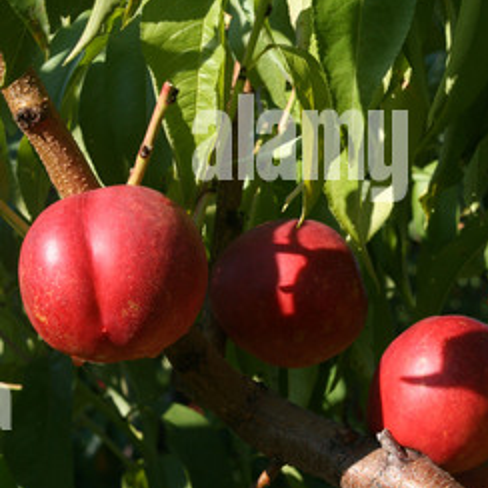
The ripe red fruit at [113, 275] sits sixty-five centimetres from the camera.
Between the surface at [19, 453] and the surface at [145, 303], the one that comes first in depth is the surface at [145, 303].
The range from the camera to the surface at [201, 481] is ninety-three centimetres.
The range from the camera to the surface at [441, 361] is seventy centimetres.
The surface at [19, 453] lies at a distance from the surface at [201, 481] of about ten centimetres.
